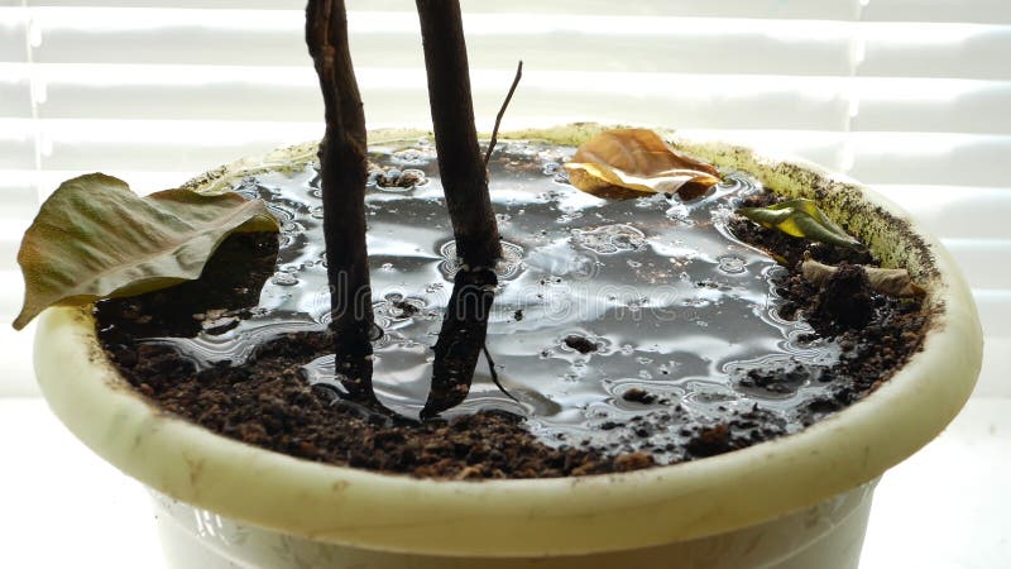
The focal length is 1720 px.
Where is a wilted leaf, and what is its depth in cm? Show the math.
Location: (123, 242)
Opposite edges: (19, 262), (264, 209)
Size in pixels = sqrt((264 - 19)^2 + (262 - 209)^2) = 251 px
Real size ≈ 6.8 cm
Distance = focal length * real size / size in pixels = 1720 * 6.8 / 251 = 46.6 cm
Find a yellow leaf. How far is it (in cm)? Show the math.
Location: (637, 167)
Opposite edges: (568, 162), (718, 176)
Size in pixels = sqrt((718 - 568)^2 + (176 - 162)^2) = 151 px
Real size ≈ 4.9 cm
Distance = focal length * real size / size in pixels = 1720 * 4.9 / 151 = 55.8 cm
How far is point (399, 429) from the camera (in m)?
0.414
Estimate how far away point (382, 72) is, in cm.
73.1
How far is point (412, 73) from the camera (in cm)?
73.0
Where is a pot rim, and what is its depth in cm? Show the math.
Location: (542, 503)
Opposite edges: (95, 450), (974, 382)
Size in pixels = sqrt((974 - 95)^2 + (450 - 382)^2) = 882 px
Real size ≈ 19.9 cm
Distance = focal length * real size / size in pixels = 1720 * 19.9 / 882 = 38.8 cm
